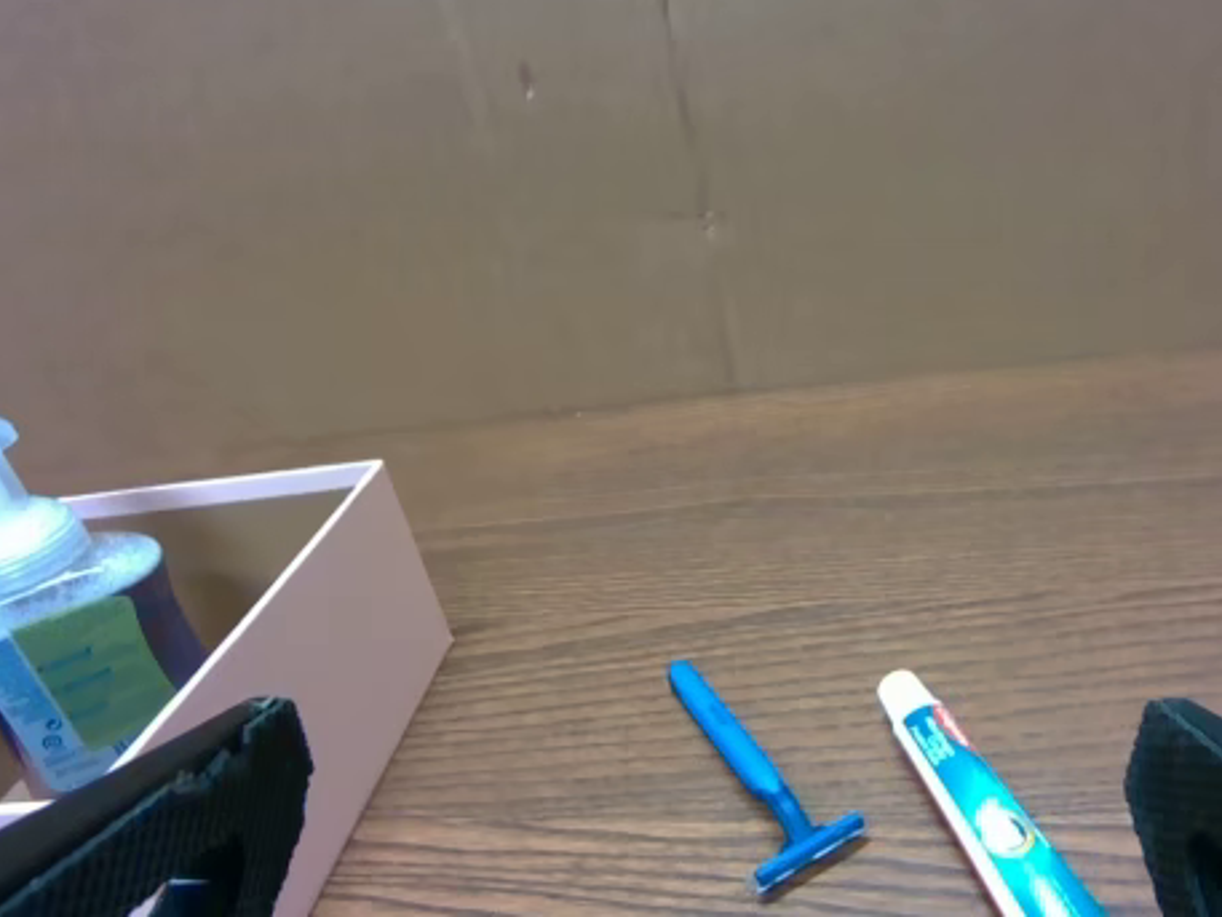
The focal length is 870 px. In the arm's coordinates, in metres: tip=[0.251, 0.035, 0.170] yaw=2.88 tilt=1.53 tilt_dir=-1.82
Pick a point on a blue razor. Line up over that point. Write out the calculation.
Blue razor: at (811, 840)
Where the gripper would land: below the picture
Error right in the picture ≈ 0.004 m
Error up in the picture ≈ 0.124 m
Picture right, in the arm's axes = (cos(yaw), sin(yaw)) = (cos(2.88), sin(2.88)) = (-0.966, 0.259)
Picture up, in the arm's axes = (-sin(yaw), cos(yaw)) = (-0.259, -0.966)
Move = error right × picture right + error up × picture up = 0.004 × (-0.966, 0.259) + 0.124 × (-0.259, -0.966) = (-0.036, -0.119) m
Goal = tip + move = (0.251, 0.035) + (-0.036, -0.119) = (0.215, -0.084) m
Distance to move = √((-0.036)² + (-0.119)²) = 0.124 m
Already lined up (within 0.02 m)? 0.124 ≥ 0.02, so no
